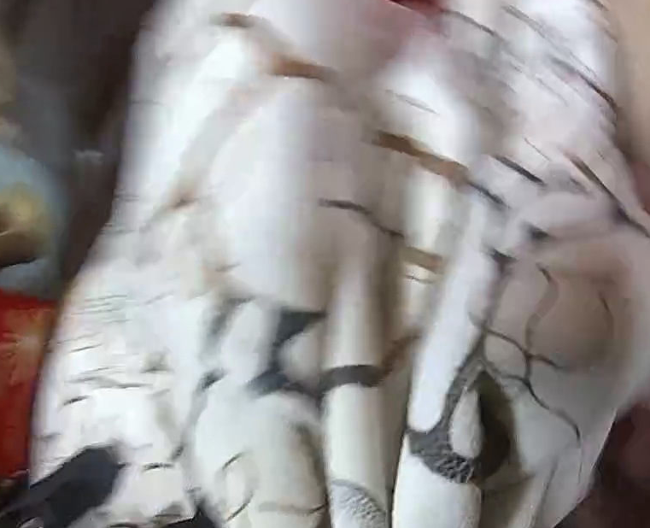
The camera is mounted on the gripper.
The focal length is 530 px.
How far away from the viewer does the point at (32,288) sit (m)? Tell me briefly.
The camera is separated from the point at (32,288) by 0.813 m.
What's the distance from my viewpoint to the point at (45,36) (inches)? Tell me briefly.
Looking through the camera, the point at (45,36) is about 25.1 in away.
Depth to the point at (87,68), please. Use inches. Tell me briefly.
The point at (87,68) is at a depth of 25.4 in.
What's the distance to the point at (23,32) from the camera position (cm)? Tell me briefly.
Seen from the camera, the point at (23,32) lies at a depth of 66.6 cm.
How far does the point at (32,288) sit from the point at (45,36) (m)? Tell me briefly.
The estimated distance from the point at (32,288) to the point at (45,36) is 0.424 m.
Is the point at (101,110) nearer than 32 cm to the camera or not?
no
